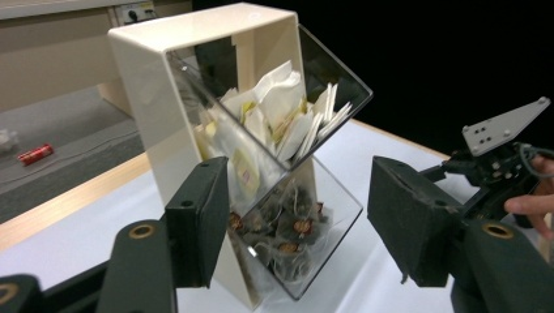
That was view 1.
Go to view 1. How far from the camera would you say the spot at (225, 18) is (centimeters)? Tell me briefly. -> Roughly 22.2 cm.
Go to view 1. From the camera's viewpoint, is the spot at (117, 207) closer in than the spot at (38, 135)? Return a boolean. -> True
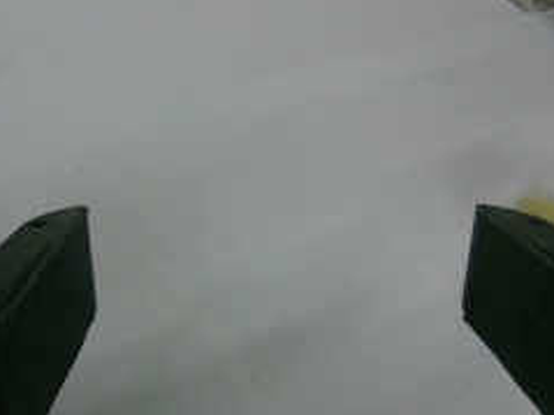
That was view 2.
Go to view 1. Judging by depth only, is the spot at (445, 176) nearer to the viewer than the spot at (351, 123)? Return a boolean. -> True
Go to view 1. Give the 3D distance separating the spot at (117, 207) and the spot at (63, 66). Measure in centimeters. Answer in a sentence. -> That's roughly 127.6 cm.
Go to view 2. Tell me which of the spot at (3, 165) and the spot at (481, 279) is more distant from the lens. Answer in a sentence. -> The spot at (3, 165) lies farther out.
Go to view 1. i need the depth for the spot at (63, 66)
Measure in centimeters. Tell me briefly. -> Roughly 129.1 cm from the viewpoint.
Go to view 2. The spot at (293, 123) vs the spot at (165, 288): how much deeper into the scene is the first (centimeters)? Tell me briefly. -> 4.6 cm behind.
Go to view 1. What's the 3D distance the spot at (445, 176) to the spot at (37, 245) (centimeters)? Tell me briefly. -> Best guess: 55.2 cm.
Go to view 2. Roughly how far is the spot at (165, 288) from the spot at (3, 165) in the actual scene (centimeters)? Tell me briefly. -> 6.4 cm
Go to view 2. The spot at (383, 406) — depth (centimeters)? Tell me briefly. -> About 12.9 cm.
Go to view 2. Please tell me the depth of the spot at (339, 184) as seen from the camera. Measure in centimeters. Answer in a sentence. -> It's about 16.8 cm away.
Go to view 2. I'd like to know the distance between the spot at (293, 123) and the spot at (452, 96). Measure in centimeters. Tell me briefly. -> Close to 7.2 cm.
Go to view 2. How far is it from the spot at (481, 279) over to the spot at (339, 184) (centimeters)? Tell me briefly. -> Approximately 8.1 cm.
